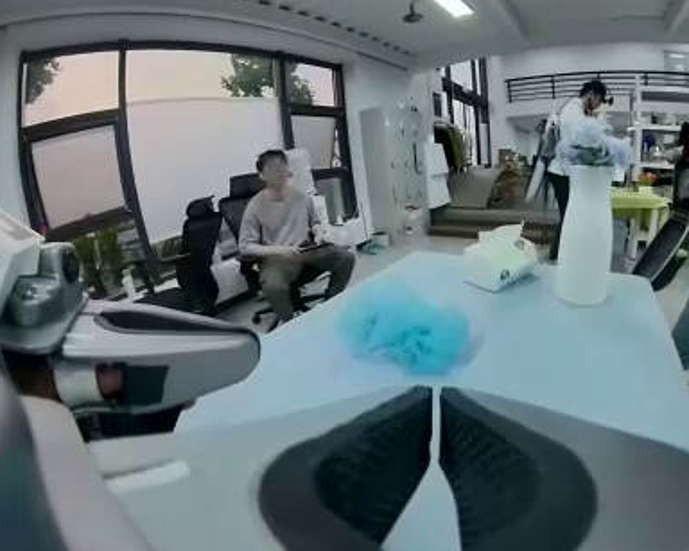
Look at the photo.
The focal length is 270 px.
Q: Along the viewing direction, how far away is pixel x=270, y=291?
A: 179.3 cm
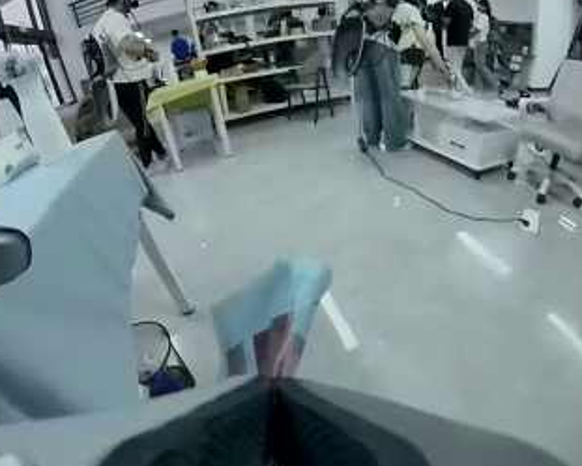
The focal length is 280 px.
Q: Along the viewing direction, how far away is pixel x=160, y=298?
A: 125.8 cm
